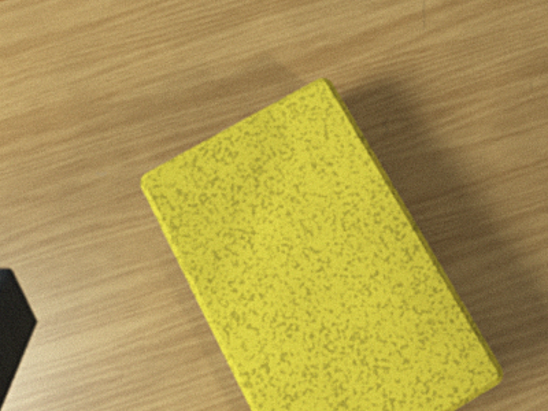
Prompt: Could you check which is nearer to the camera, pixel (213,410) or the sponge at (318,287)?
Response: The sponge at (318,287) is nearer the lens.

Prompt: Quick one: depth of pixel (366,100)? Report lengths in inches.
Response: Maybe 8.5 in.

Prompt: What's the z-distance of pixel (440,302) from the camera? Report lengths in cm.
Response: Around 17.8 cm.

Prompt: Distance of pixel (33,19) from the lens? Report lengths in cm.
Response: 23.7 cm from the camera.

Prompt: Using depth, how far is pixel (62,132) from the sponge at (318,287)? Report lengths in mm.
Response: Best guess: 116 mm.

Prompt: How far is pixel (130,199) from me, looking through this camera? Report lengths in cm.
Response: Depth: 22.3 cm.

